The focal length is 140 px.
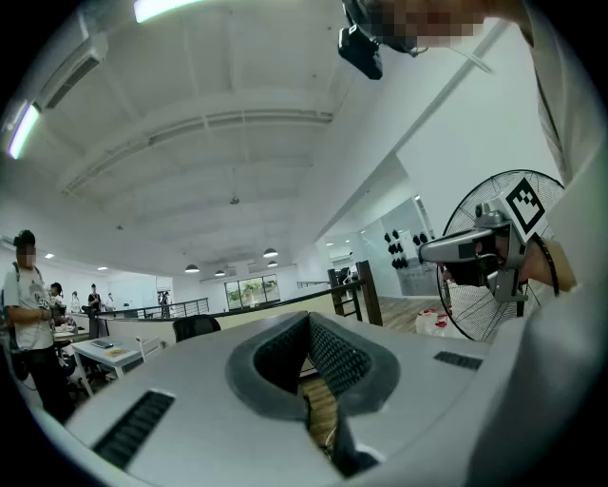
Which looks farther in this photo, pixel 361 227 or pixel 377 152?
pixel 361 227

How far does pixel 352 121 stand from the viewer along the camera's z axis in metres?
1.45

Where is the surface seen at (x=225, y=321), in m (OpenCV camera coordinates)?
(-0.952, 0.920, 1.428)

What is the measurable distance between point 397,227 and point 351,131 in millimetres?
2868

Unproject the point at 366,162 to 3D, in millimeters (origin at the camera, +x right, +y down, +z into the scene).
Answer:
(684, -931, 1474)

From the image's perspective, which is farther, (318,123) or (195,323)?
(318,123)

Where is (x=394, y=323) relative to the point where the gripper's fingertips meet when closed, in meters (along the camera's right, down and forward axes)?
(1.655, 1.496, 2.162)

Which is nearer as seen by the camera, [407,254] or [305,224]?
[407,254]

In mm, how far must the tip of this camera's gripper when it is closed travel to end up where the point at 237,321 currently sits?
1801

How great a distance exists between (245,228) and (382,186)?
4.98 meters

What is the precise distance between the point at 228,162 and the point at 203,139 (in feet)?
2.26

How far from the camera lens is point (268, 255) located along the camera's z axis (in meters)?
5.15

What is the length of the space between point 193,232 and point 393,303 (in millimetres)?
6974

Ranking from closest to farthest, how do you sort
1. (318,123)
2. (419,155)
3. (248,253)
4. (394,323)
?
(419,155) → (318,123) → (394,323) → (248,253)

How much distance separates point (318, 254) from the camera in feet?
14.97

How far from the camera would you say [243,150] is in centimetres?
228.2

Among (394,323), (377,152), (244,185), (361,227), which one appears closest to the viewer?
(377,152)

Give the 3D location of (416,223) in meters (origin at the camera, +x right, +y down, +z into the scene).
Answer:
(2.563, -0.455, 2.884)

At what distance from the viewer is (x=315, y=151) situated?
263.2 cm

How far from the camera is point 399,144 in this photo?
40.00 inches

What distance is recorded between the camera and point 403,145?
1011 mm

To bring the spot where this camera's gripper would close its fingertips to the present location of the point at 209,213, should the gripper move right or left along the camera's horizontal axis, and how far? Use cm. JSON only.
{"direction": "left", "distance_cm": 302.7}

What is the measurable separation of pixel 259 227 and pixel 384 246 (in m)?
4.61

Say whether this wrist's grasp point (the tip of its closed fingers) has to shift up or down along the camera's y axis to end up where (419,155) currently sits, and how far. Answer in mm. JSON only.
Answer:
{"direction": "up", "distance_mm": 773}

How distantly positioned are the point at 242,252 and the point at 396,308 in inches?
230.70

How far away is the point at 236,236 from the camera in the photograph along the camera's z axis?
5557 millimetres

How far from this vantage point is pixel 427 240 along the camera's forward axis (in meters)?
2.64
